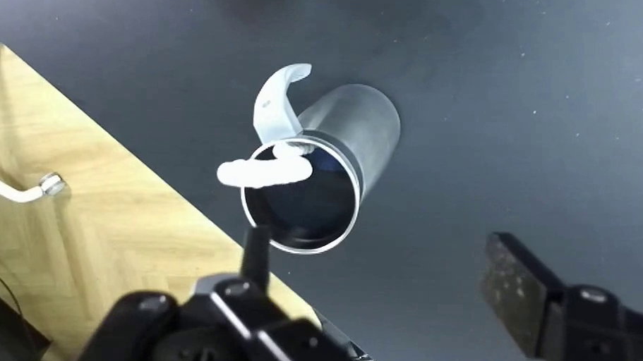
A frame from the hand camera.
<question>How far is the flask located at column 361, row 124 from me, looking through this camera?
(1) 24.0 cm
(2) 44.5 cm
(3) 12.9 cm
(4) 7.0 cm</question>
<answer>2</answer>
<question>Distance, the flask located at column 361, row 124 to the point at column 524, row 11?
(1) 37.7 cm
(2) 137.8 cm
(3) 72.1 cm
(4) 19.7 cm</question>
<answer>4</answer>
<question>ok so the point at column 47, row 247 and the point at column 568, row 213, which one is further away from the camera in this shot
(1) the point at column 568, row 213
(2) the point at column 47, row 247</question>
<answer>2</answer>
